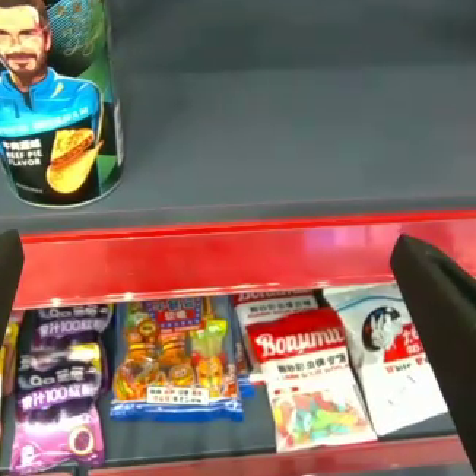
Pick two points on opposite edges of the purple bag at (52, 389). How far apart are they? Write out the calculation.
Real span ≈ 10.1 cm
Edge pixels: (18, 387), (98, 392)
Apparent span = √((98 − 18)² + (392 − 387)²) = 80 px
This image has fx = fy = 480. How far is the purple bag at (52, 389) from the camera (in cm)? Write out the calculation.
Depth = focal length × real span / apparent span = 480 × 10.1 / 80 = 60.6 cm
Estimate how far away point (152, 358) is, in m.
0.600
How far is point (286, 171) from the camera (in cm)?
26.2
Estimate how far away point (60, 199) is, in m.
0.238
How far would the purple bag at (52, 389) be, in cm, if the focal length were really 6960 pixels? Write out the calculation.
Depth = focal length × real span / apparent span = 6960 × 10.1 / 80 = 878.7 cm
